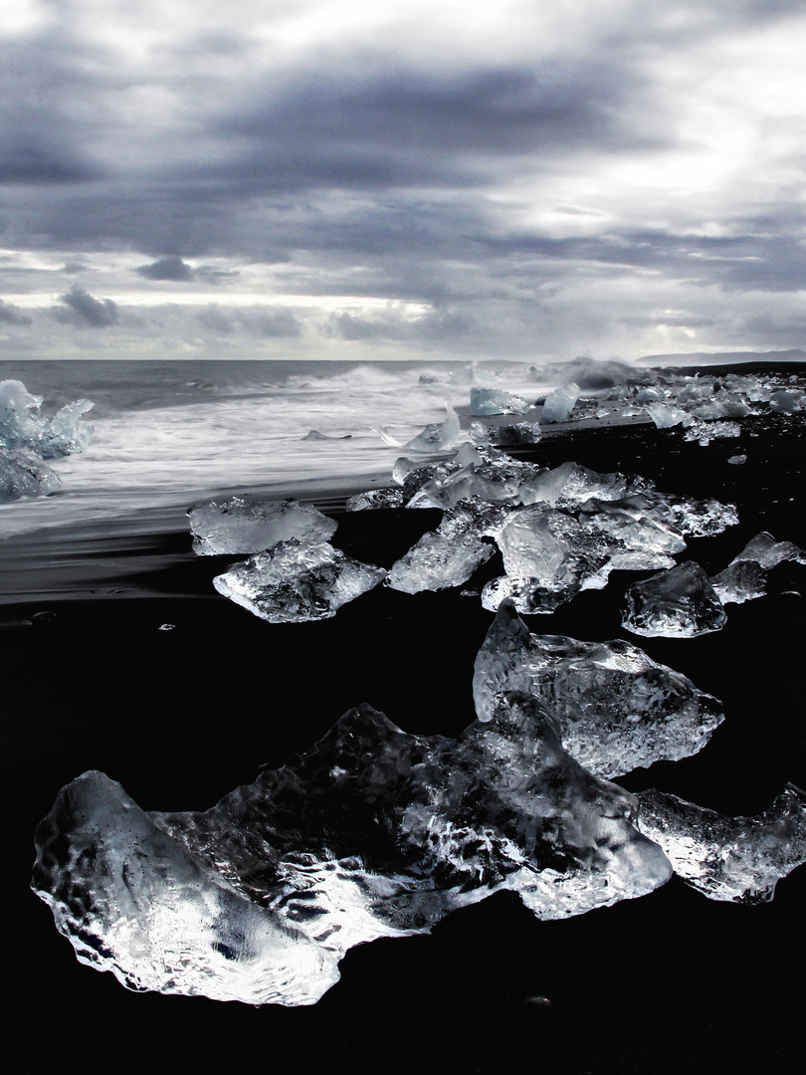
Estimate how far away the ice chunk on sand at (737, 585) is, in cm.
263.7
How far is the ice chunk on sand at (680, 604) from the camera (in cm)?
237.1
